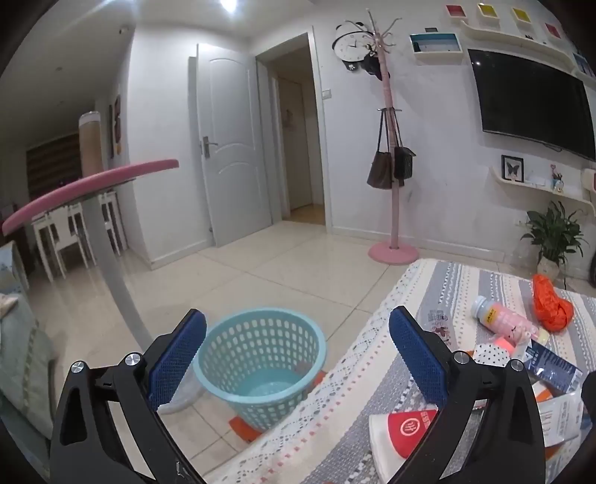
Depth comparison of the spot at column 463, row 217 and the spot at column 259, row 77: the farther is the spot at column 259, row 77.
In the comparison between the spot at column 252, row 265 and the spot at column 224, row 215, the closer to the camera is the spot at column 252, row 265.
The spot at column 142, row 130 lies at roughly 1.34 m from the camera.
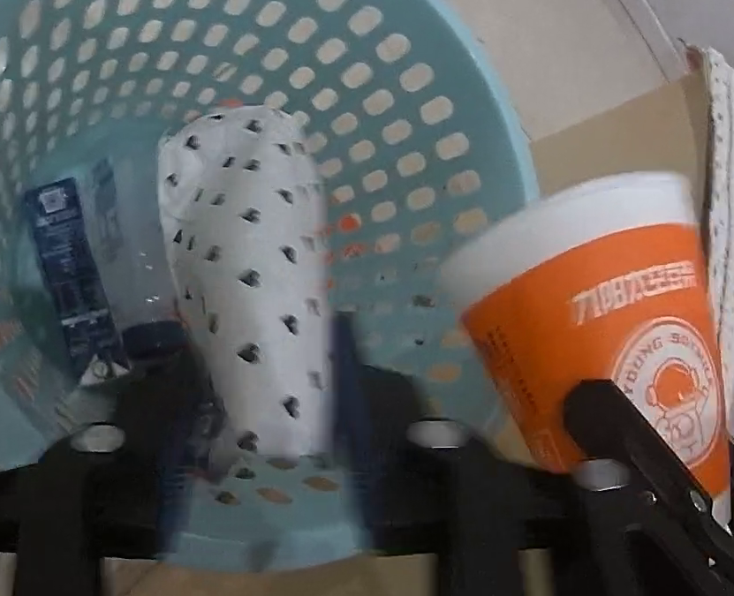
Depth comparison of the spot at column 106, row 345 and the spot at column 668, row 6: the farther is the spot at column 668, row 6.
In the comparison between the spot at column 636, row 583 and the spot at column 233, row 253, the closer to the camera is the spot at column 636, row 583.
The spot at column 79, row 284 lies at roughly 0.31 m from the camera.
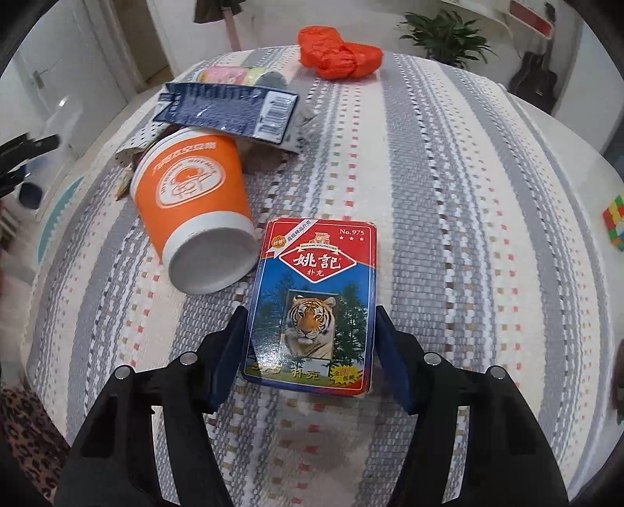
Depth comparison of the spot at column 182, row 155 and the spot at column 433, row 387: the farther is the spot at column 182, row 155.
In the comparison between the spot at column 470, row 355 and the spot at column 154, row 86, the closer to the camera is the spot at column 470, row 355.
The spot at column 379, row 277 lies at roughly 0.13 m from the camera.
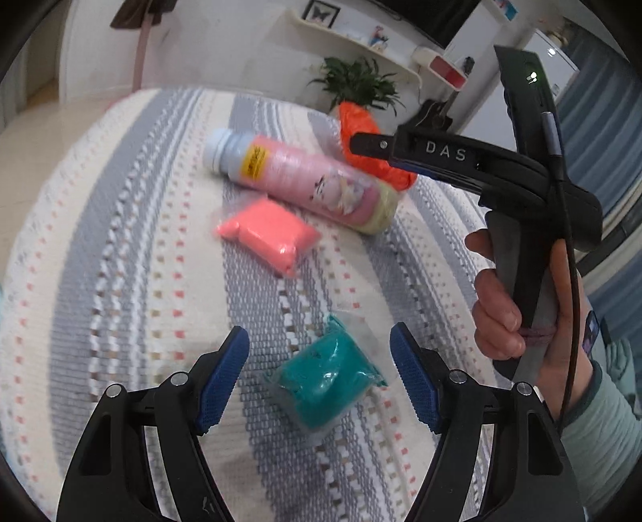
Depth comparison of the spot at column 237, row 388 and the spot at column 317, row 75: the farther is the spot at column 317, row 75.
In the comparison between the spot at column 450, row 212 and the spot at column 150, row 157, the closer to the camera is the spot at column 150, row 157.
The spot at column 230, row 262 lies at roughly 0.16 m from the camera.
